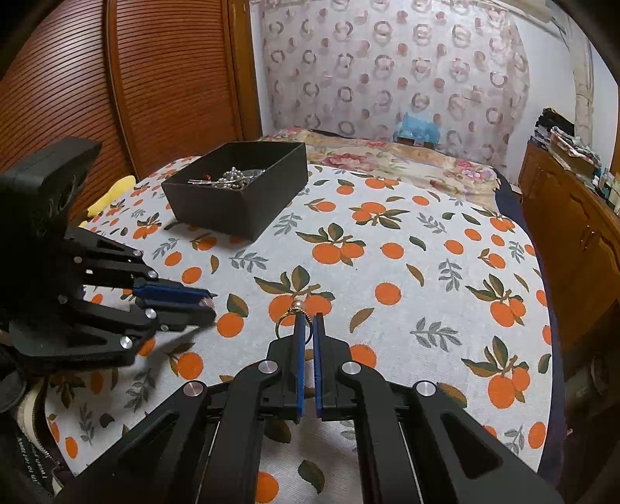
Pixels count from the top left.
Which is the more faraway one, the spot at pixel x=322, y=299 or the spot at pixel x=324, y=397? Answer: the spot at pixel x=322, y=299
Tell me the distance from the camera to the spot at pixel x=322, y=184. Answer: about 29.8 cm
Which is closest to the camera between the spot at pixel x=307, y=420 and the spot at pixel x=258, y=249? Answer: the spot at pixel x=307, y=420
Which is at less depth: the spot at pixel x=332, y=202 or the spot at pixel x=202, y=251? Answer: the spot at pixel x=202, y=251
